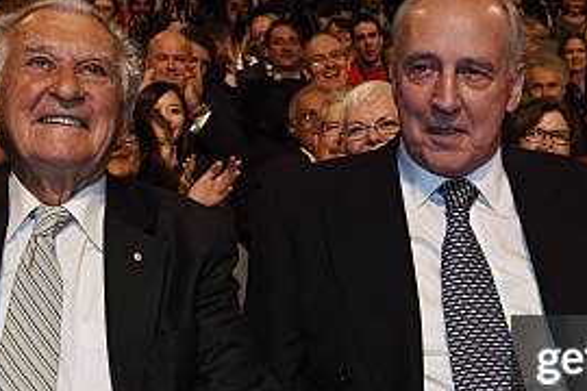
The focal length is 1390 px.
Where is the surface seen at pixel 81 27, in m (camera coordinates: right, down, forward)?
(-0.33, -0.26, 2.20)

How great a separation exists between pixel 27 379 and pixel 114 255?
231mm

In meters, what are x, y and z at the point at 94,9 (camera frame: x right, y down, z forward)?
(-0.32, -0.30, 2.27)

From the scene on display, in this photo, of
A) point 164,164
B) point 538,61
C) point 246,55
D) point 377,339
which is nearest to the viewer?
point 377,339

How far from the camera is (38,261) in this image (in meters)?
2.04

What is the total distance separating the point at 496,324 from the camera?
2042 mm

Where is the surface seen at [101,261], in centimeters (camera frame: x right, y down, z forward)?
(-29, 10, 210)

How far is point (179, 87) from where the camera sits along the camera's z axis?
4.87m

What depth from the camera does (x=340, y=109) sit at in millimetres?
4059

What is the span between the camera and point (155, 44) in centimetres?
536

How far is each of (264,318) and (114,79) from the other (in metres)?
0.44

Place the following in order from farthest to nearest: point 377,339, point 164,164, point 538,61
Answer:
1. point 538,61
2. point 164,164
3. point 377,339

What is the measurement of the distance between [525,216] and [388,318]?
300mm

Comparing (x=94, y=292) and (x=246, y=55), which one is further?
(x=246, y=55)

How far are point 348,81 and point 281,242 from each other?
3627 mm

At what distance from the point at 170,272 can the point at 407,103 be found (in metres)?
0.46

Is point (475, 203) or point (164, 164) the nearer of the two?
point (475, 203)

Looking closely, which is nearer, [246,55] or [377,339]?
[377,339]

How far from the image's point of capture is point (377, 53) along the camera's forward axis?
253 inches

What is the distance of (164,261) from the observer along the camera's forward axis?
2.09 m

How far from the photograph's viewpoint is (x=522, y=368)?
2.04 m

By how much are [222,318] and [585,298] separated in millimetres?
558

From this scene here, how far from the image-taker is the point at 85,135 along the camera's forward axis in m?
2.12
